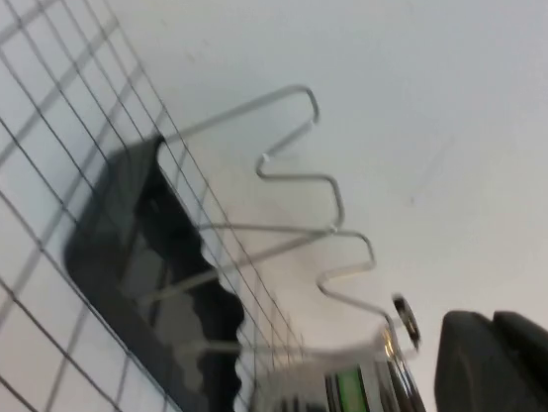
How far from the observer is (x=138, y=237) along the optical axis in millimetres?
425

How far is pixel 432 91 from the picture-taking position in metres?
0.589

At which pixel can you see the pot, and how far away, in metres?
(347, 401), 0.573 metres

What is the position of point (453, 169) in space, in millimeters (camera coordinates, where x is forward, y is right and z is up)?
(640, 189, 38)

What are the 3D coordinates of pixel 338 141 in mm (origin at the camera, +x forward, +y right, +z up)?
(615, 66, 67)

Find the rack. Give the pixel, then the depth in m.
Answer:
(131, 257), 0.404 m

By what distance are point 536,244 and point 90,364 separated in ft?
1.778

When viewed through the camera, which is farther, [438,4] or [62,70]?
[438,4]

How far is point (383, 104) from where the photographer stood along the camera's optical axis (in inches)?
23.42

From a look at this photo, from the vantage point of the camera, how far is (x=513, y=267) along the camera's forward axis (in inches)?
27.98

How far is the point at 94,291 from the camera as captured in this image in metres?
0.339

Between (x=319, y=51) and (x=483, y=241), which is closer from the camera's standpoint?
(x=319, y=51)

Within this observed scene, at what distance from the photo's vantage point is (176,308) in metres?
0.456

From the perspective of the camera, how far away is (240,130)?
23.66 inches

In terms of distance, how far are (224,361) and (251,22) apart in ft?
0.990

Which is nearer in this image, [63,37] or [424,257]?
[63,37]

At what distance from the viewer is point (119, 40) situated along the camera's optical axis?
517 millimetres

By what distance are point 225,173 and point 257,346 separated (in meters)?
0.182

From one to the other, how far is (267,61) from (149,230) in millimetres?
210
